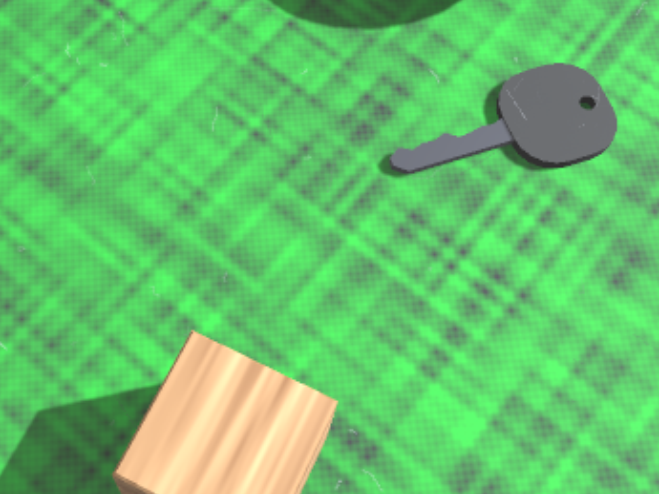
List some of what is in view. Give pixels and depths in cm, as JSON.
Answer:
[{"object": "block", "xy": [224, 451], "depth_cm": 20.3}, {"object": "key", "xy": [531, 123], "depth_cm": 26.9}]

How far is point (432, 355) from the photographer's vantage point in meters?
0.247

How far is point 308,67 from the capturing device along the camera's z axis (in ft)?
0.901

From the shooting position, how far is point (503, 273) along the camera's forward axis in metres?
0.256

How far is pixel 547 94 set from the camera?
27.3 cm

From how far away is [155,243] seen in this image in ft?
0.827

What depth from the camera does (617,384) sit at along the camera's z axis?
0.248m

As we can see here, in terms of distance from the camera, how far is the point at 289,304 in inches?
9.80

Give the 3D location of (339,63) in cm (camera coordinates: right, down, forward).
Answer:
(0.2, -4.7, 27.6)

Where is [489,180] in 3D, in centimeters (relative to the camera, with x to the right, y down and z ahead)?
(3.8, -1.6, 26.6)

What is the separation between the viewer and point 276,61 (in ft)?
0.901
